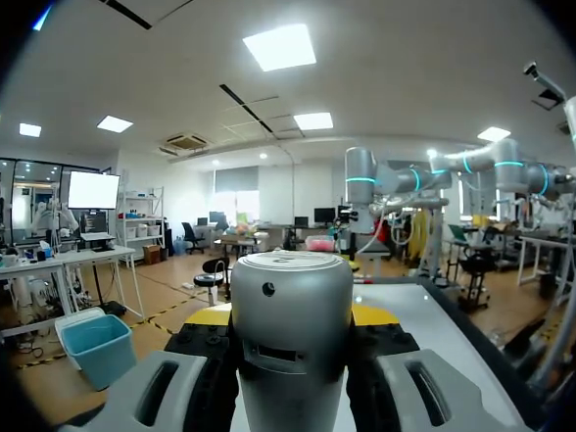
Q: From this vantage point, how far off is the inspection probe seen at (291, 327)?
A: 0.07 metres
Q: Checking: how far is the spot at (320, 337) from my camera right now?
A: 0.07 metres
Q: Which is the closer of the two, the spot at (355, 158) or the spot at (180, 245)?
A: the spot at (355, 158)
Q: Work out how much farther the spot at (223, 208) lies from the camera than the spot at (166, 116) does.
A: 2.95 metres
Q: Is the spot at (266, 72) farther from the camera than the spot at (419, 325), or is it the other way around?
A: the spot at (266, 72)
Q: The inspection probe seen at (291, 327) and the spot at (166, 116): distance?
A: 3.58 metres
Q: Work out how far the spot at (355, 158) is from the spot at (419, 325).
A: 0.54 metres
